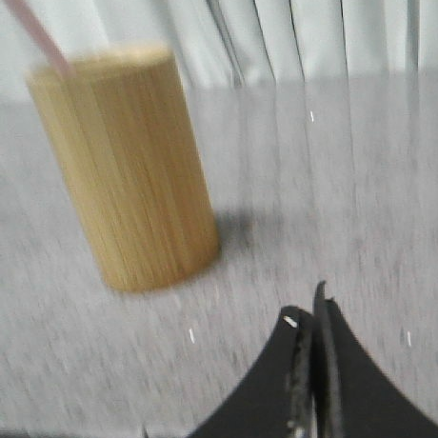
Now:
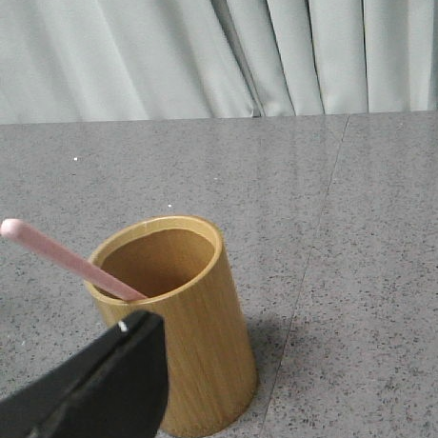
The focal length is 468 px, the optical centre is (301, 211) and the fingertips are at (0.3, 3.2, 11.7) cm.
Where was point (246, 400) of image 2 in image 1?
[205, 258]
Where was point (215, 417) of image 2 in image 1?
[169, 264]
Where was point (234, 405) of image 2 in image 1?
[191, 255]
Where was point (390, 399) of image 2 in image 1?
[359, 250]
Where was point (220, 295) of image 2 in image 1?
[170, 103]
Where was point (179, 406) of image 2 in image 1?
[126, 238]
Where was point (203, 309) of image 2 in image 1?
[149, 107]
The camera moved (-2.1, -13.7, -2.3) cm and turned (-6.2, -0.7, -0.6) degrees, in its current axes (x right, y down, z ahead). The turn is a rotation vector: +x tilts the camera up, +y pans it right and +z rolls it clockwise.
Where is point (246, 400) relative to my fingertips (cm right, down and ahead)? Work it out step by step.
Match in image 1: (205, 258)
Lens distortion: small
With the camera's turn undone = (205, 258) rotated by (6.2, 0.7, 0.6) degrees = (211, 206)
Disparity in y = 206 - 400 = -194 px
Pixels from centre = 206 - 211 = -5 px
Depth = (focal length × move down - pixels from centre × move ahead) / disparity = (468 × (-13.7) - (-5) × (-2.3)) / (-194) = (-6411.6 - 11.5) / (-194) = -6423.1 / (-194) = 33.1 cm
Right of the camera ≈ -3.9 cm
Down from the camera ≈ 13.2 cm
Offset = (right, down, depth) - fingertips = (-3.9, 13.2, 33.1) - (0.3, 3.2, 11.7) = (-4.2, 10.0, 21.4) cm
Would closing now pinch that exact spot? no
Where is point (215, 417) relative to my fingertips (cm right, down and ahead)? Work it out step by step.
Match in image 1: (169, 264)
Lens distortion: small
With the camera's turn undone = (169, 264) rotated by (6.2, 0.7, 0.6) degrees = (176, 212)
Disparity in y = 212 - 417 = -205 px
Pixels from centre = 212 - 211 = 1 px
Depth = (focal length × move down - pixels from centre × move ahead) / disparity = (468 × (-13.7) - 1 × (-2.3)) / (-205) = (-6411.6 - (-2.3)) / (-205) = -6409.3 / (-205) = 31.3 cm
Right of the camera ≈ -5.7 cm
Down from the camera ≈ 13.6 cm
Offset = (right, down, depth) - fingertips = (-5.7, 13.6, 31.3) - (0.3, 3.2, 11.7) = (-6.0, 10.4, 19.6) cm
Would closing now pinch that exact spot? no
